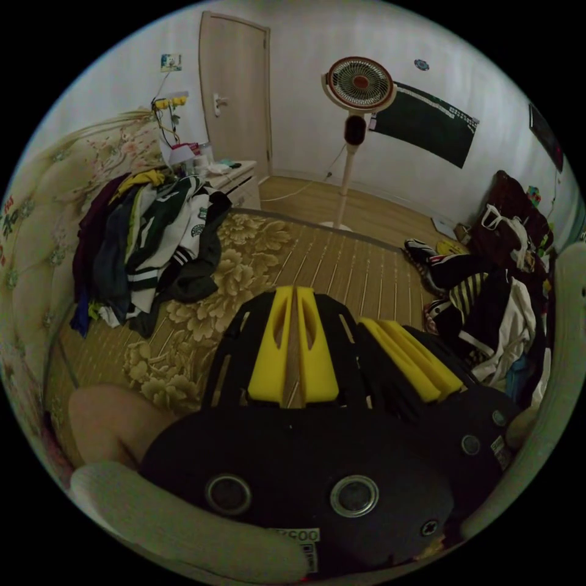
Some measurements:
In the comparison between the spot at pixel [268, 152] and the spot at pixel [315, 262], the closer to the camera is the spot at pixel [315, 262].
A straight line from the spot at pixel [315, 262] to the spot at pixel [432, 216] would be 3.283 m long.
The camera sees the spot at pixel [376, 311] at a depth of 0.649 m.
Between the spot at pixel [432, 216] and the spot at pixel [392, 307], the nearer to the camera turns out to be the spot at pixel [392, 307].
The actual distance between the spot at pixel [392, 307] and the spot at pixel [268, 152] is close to 3.433 m.
